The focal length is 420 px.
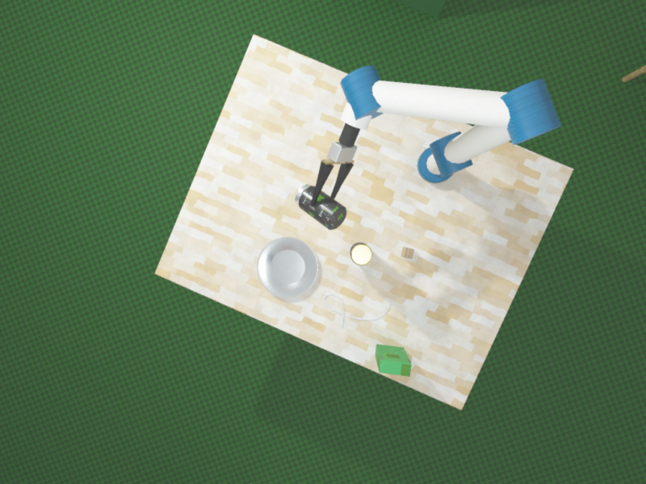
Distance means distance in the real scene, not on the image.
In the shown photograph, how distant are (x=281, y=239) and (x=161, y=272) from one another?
0.426 meters

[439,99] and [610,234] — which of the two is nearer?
[439,99]

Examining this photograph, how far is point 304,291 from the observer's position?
53.64 inches

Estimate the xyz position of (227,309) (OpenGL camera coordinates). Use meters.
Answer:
(-0.506, -0.356, -2.196)

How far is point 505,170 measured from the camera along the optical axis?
133.4 cm

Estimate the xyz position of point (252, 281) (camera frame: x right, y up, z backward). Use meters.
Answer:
(-0.236, -0.133, -1.388)

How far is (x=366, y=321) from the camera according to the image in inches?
54.07

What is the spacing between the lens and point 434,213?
1350mm

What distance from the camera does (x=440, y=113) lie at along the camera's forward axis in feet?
2.885

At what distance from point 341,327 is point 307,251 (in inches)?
10.85

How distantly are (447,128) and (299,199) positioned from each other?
1.884 ft

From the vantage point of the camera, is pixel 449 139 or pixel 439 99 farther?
pixel 449 139

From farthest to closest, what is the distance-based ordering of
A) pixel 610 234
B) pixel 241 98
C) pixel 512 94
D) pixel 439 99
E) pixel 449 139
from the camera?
pixel 610 234
pixel 241 98
pixel 449 139
pixel 439 99
pixel 512 94

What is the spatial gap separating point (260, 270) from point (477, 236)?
2.349 ft

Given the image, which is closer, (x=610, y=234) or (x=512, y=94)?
(x=512, y=94)

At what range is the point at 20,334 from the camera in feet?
7.406

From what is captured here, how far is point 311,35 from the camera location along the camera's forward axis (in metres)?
2.123

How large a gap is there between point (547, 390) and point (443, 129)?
61.73 inches

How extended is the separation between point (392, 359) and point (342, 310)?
0.768 feet

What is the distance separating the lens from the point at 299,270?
1.374 meters

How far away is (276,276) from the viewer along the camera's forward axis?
1379 millimetres

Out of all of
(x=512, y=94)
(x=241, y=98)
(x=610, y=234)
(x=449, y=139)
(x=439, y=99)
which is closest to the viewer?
(x=512, y=94)

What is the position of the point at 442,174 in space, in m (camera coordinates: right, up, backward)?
(0.329, 0.185, -1.140)
